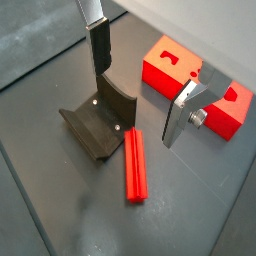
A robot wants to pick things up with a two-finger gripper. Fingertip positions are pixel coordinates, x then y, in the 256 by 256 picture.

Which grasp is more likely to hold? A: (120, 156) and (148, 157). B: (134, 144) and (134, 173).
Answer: A

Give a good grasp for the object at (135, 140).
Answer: [[119, 166], [149, 164]]

